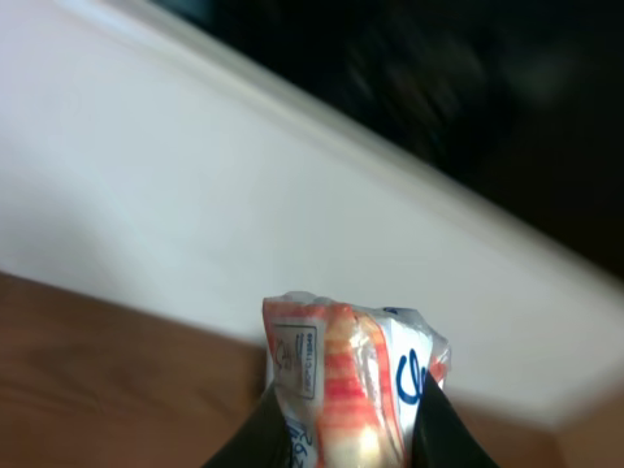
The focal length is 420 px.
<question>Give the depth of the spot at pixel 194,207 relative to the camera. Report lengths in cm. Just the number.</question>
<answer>51.5</answer>
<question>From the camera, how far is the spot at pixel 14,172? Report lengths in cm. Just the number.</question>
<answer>47.1</answer>
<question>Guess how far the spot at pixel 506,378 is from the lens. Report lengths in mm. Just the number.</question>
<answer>863</answer>
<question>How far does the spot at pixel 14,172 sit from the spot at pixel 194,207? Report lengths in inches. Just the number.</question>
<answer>7.2</answer>
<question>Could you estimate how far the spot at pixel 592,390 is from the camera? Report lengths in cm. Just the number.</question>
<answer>95.0</answer>
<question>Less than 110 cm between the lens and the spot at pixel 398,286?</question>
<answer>yep</answer>
